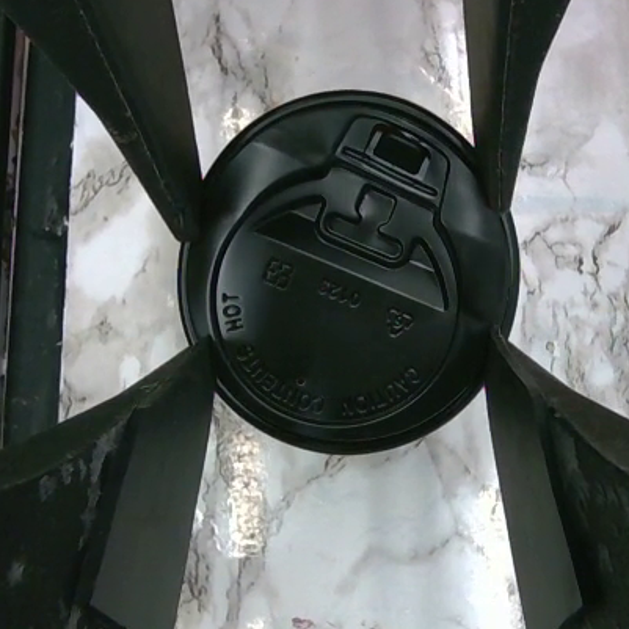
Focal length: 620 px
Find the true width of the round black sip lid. 76 millimeters
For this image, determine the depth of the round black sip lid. 147 millimeters
